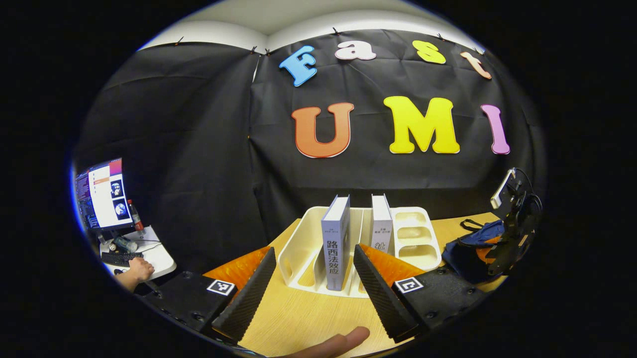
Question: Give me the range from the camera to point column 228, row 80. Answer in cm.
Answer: 60.4 centimeters.

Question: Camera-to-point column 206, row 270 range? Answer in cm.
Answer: 58.8 centimeters.

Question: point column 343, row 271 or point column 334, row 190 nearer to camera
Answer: Point column 343, row 271.

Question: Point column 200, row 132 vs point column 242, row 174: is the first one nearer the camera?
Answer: Yes.

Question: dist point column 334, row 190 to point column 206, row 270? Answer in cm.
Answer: 85.4 centimeters.

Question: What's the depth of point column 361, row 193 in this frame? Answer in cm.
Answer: 67.1 centimeters.

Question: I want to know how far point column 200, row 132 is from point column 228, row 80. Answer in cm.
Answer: 37.4 centimeters.

